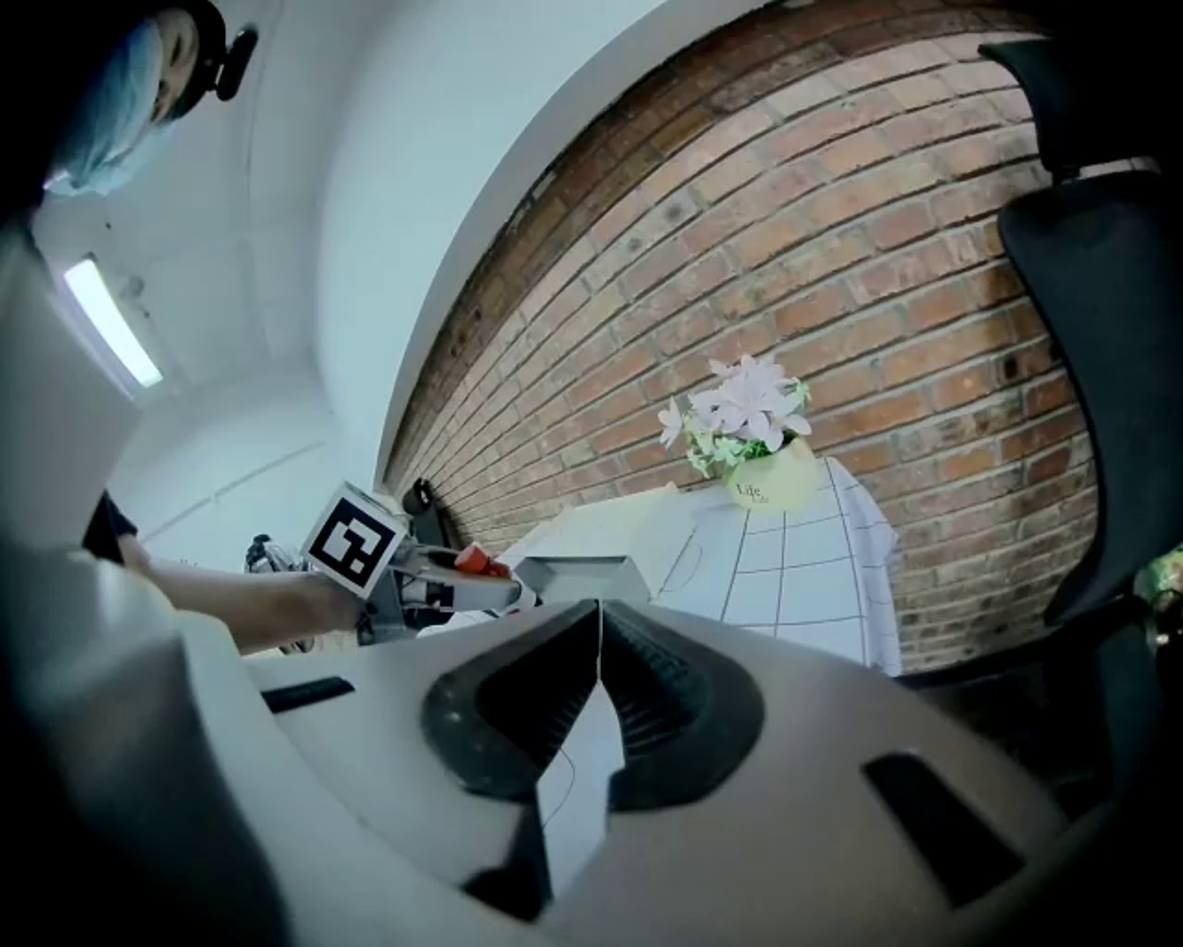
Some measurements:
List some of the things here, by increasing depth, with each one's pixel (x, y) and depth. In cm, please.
- white box: [353, 539]; 16.8 cm
- red object: [474, 561]; 25.3 cm
- white box: [623, 548]; 30.5 cm
- yellow flower pot: [786, 479]; 30.6 cm
- pink artificial flower: [671, 420]; 36.3 cm

